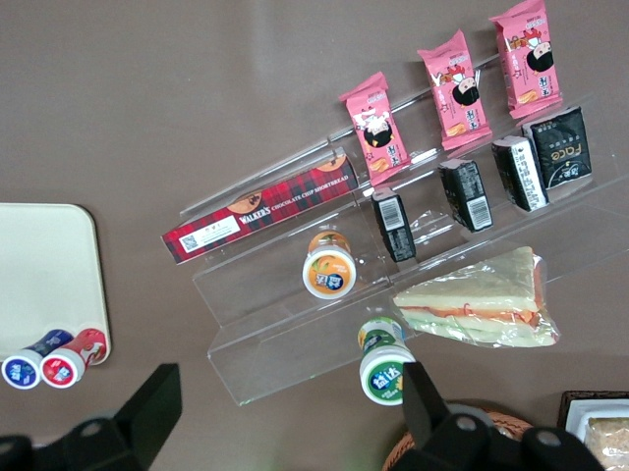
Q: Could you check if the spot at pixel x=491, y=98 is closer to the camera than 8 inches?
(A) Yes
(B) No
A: B
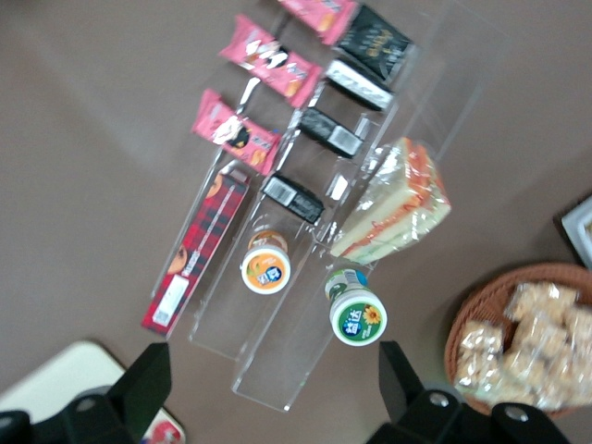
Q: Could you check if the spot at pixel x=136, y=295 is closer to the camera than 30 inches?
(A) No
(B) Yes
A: B
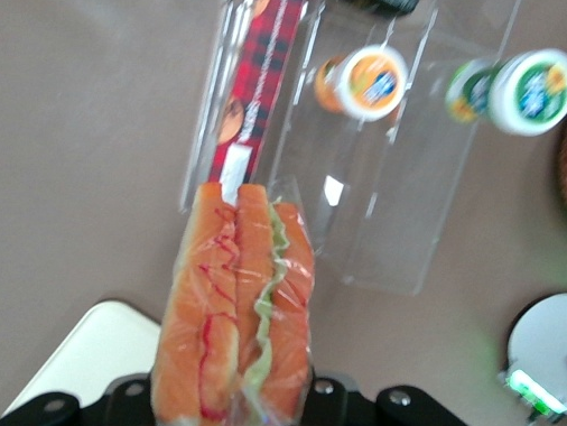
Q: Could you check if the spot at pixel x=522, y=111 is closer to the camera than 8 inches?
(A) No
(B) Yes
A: A
